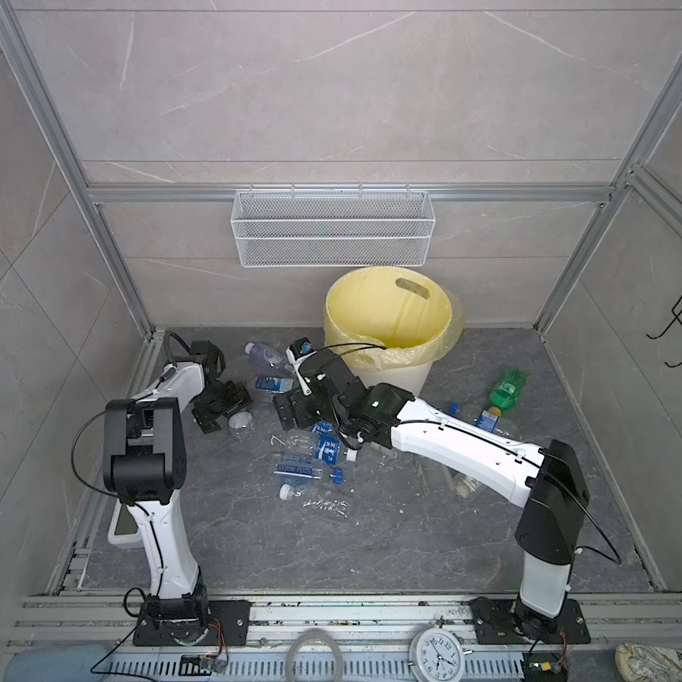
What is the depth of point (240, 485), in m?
0.920
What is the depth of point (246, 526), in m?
0.866
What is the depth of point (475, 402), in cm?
106.5
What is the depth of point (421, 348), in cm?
77.9
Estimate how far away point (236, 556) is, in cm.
82.9
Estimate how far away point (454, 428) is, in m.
0.526
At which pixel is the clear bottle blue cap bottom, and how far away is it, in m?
(292, 464), 0.885 m
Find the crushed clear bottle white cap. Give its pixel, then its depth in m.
(287, 493), 0.880 m
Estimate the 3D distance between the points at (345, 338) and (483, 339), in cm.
59.8
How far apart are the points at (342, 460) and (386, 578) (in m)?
0.250
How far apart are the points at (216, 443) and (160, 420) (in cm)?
45.1
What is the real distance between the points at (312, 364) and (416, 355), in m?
0.250
